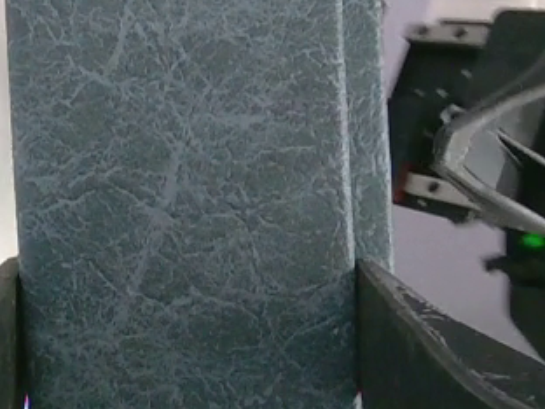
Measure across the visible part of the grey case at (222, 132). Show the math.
Physical size ≈ 6.7 cm
Edges: (15, 144), (383, 124)
Size in the image = √((383 - 15)² + (144 - 124)²) = 369 px
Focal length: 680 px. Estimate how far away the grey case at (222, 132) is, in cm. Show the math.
Depth = focal length · physical size / size in the image = 680 · 6.7 / 369 = 12.3 cm
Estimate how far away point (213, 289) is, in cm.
11.9
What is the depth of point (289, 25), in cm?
11.9
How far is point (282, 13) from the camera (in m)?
0.119
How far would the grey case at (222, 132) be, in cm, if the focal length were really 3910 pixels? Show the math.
Depth = focal length · physical size / size in the image = 3910 · 6.7 / 369 = 71.0 cm
